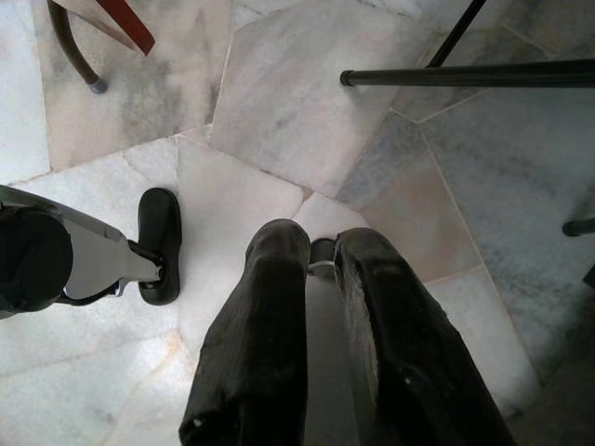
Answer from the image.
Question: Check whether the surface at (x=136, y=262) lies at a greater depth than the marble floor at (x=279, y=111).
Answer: no

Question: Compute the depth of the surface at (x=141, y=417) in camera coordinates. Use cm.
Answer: 67.0

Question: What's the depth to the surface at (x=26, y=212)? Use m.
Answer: 0.286

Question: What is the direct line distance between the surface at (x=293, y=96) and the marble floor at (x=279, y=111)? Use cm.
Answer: 3.4

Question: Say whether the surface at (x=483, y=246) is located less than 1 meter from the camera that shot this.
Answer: yes

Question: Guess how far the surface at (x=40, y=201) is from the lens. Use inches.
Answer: 12.8

